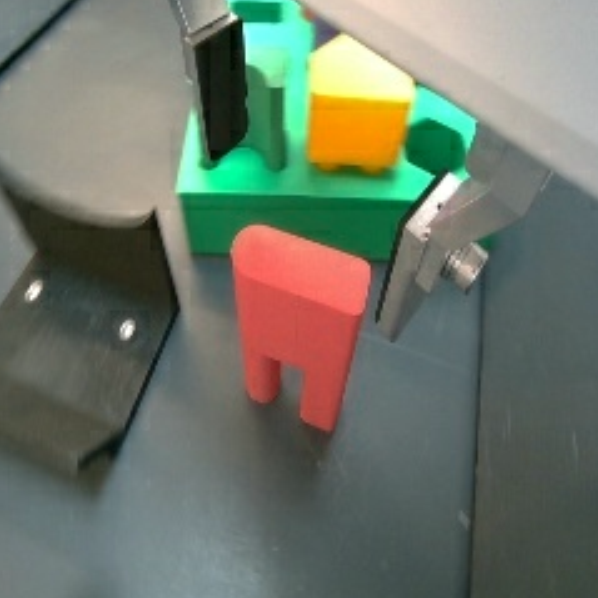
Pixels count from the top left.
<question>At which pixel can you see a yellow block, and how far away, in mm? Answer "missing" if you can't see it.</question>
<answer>359,108, 238 mm</answer>
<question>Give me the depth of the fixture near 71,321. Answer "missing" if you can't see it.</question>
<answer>Approximately 262 mm.</answer>
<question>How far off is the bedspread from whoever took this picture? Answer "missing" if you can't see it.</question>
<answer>missing</answer>
